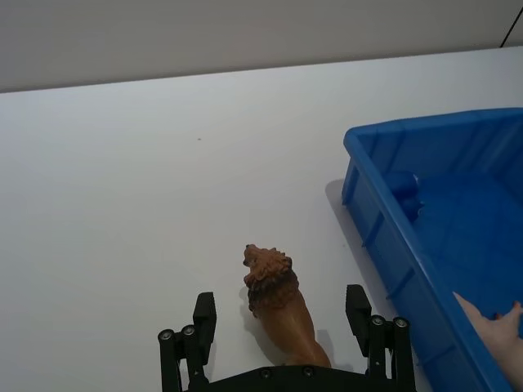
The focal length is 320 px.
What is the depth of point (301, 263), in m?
0.25
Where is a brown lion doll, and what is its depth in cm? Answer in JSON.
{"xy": [276, 302], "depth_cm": 17.0}
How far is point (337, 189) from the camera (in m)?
0.30
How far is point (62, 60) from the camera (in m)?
0.39
